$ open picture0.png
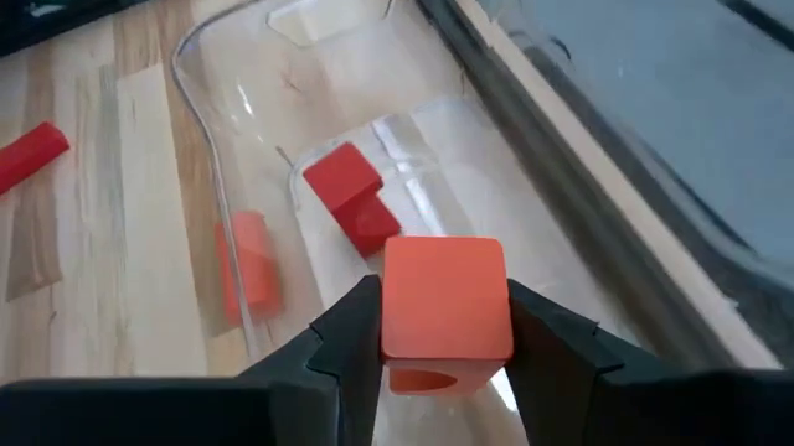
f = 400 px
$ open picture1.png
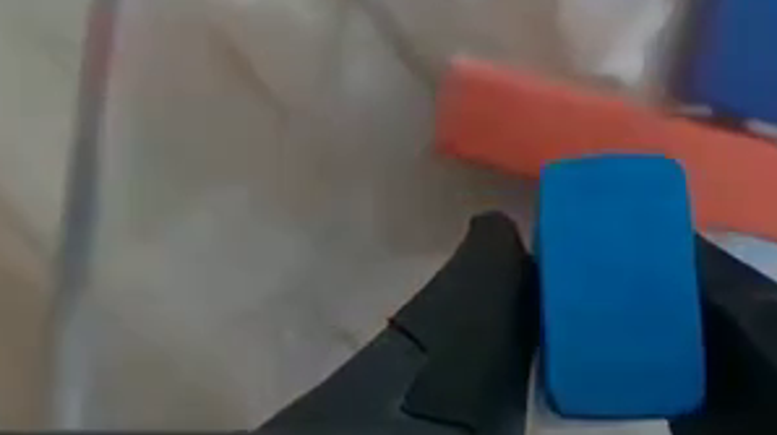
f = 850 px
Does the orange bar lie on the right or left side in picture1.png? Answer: right
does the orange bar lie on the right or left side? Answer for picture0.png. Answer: left
